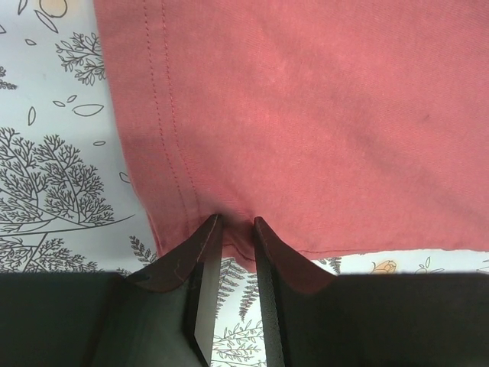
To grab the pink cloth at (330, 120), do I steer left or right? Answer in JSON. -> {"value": "right"}
